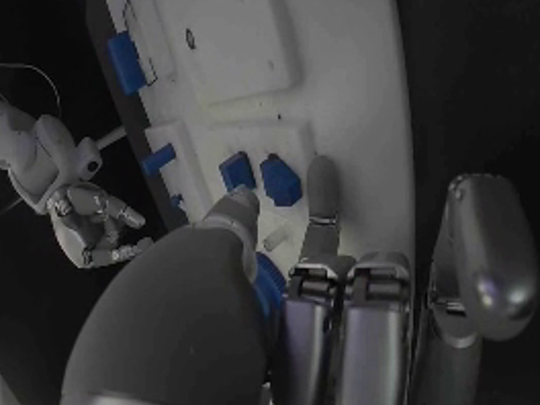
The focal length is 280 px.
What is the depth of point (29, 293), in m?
1.135
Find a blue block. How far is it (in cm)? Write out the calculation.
Pixel: (123, 54)
Opposite edges: (117, 36), (136, 92)
Apparent size = √((136 - 117)² + (92 - 36)²) = 59 px
Physical size ≈ 6.0 cm
Distance = focal length · physical size / apparent size = 280 · 6.0 / 59 = 28.5 cm
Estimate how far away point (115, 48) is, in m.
0.272
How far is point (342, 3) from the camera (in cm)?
9.0
